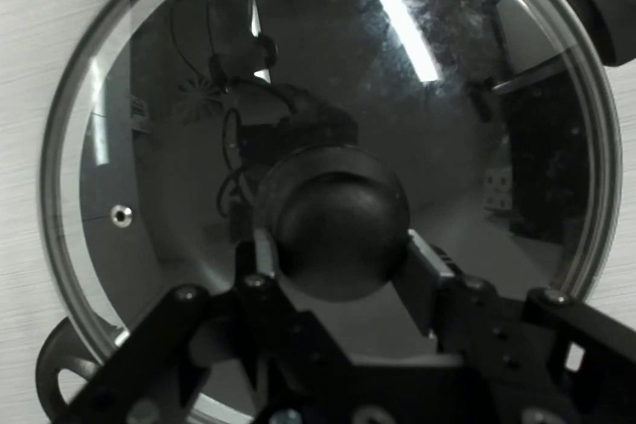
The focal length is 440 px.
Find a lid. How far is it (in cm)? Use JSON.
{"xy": [445, 78], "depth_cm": 19.9}
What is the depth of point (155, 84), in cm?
20.6
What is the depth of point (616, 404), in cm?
10.0
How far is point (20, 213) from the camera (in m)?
0.356
